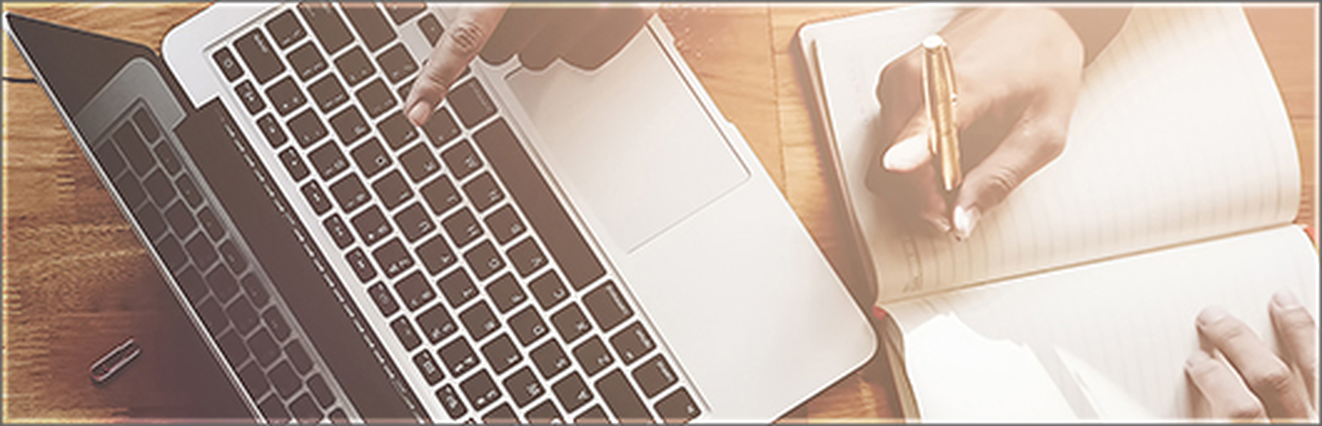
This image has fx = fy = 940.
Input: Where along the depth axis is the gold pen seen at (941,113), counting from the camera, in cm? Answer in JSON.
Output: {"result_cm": 45.5}
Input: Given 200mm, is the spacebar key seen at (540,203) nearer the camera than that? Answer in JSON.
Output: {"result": false}
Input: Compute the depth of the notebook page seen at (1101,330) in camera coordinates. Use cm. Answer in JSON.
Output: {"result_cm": 47.1}
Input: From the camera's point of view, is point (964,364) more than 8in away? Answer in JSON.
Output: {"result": true}
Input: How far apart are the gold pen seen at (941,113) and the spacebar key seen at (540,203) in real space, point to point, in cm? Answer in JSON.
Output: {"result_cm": 20.0}
